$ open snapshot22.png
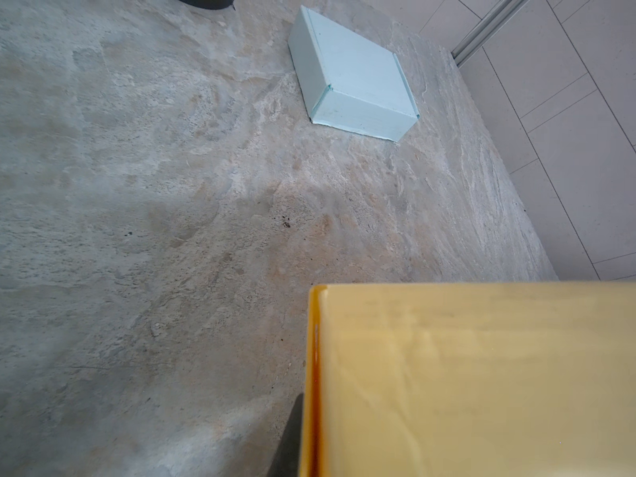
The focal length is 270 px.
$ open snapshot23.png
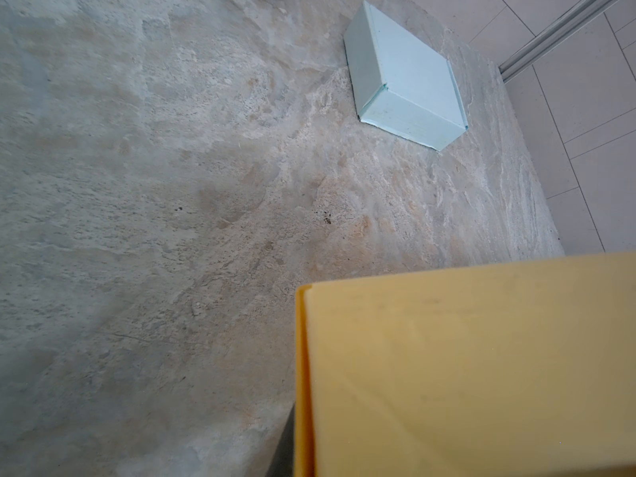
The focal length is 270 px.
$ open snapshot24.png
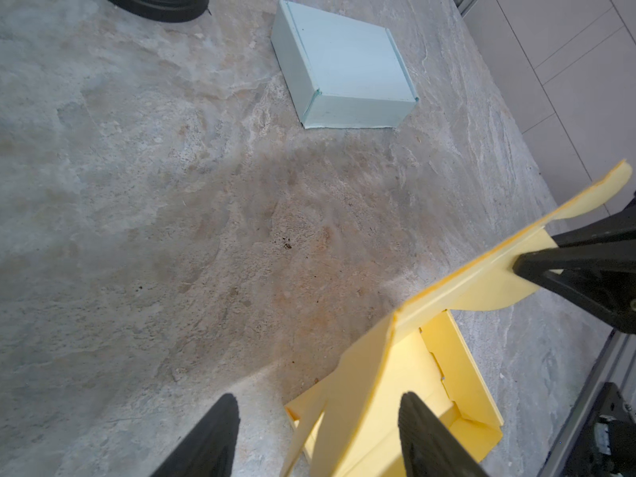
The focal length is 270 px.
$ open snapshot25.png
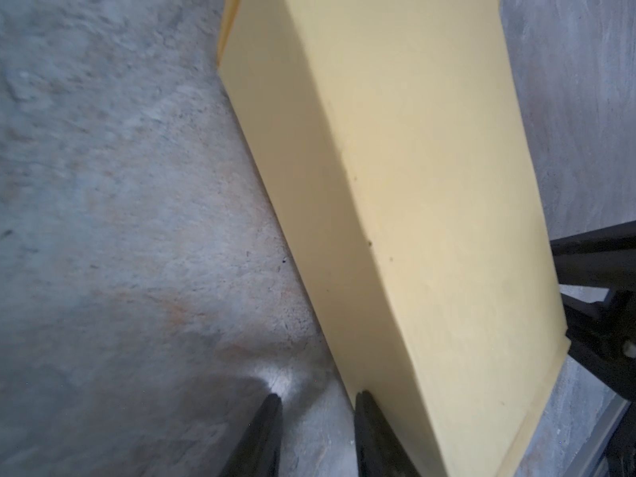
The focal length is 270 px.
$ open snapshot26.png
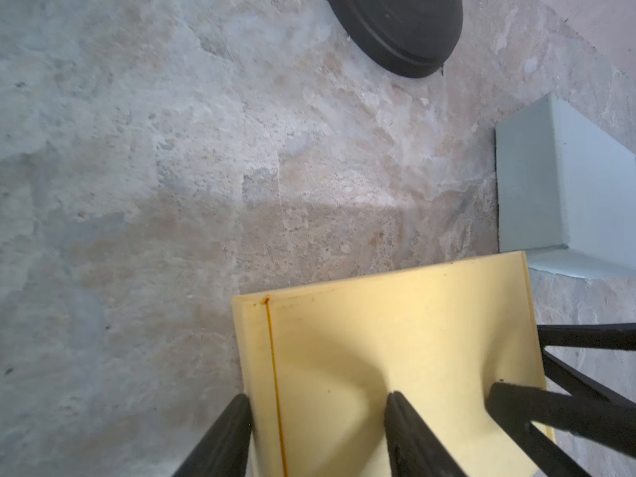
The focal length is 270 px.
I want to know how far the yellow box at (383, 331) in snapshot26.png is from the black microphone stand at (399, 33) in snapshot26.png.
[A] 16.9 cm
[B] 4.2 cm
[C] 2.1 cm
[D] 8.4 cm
A

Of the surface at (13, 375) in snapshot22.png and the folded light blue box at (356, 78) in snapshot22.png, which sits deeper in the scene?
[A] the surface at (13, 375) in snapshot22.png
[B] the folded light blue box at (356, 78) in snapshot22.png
B

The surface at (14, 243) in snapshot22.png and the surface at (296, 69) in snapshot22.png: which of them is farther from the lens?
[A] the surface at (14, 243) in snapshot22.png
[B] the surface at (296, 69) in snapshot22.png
B

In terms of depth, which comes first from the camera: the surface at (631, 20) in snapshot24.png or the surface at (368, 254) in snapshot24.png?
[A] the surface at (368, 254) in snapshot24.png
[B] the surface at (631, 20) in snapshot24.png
A

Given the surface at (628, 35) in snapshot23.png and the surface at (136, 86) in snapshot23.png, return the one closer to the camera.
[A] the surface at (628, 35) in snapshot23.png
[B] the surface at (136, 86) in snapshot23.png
B

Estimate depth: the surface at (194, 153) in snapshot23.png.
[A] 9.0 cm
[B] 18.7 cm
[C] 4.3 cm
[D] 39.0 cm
B

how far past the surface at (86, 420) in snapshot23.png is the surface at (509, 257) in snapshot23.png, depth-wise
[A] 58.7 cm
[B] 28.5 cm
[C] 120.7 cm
B

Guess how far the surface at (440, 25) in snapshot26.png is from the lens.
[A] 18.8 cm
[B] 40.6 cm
A

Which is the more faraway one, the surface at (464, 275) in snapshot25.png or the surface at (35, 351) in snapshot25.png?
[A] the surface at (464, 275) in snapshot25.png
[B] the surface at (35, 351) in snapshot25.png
A

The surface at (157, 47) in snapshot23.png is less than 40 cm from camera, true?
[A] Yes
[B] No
A

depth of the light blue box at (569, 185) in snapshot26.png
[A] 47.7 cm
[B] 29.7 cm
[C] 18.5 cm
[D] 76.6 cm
C

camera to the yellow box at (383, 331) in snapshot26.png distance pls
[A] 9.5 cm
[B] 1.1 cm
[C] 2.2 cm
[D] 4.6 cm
A

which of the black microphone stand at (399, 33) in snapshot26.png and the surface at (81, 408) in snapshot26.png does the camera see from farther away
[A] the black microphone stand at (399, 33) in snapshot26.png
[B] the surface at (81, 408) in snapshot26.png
A

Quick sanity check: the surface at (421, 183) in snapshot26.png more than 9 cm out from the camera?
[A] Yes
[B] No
A

